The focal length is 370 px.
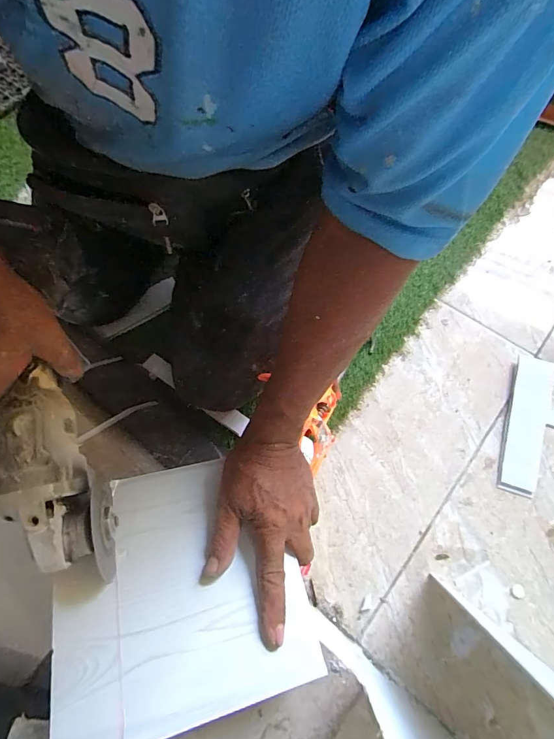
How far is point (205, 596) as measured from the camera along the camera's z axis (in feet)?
1.150

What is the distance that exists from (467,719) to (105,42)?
29.37 inches

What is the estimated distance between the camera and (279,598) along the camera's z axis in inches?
13.48

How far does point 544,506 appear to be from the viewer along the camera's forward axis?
20.81 inches

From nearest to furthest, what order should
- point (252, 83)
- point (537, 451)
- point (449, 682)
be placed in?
point (252, 83) → point (449, 682) → point (537, 451)

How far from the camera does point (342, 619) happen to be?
0.497 m

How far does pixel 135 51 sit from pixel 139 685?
0.451m

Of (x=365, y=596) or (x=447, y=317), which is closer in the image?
(x=365, y=596)

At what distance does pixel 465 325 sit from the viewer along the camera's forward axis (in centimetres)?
60.9

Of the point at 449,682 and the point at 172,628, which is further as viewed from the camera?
the point at 449,682

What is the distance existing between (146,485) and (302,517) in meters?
0.164

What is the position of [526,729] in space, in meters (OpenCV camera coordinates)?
(0.311, 0.447, 0.466)

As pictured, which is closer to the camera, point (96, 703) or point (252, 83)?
point (252, 83)

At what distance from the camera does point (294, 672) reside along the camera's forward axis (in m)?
0.331

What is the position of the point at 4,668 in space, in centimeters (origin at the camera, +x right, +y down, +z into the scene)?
(-27.9, 30.7, 38.9)

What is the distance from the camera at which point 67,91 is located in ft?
0.849

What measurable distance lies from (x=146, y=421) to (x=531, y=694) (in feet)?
2.029

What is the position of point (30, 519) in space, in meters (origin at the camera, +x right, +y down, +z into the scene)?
(-0.196, 0.119, 0.299)

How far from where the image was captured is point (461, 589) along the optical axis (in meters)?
0.500

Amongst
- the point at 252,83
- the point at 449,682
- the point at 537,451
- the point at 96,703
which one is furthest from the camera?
the point at 537,451

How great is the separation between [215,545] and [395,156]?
1.145 ft

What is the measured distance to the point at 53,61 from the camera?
23.0cm

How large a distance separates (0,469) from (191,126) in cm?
30.0
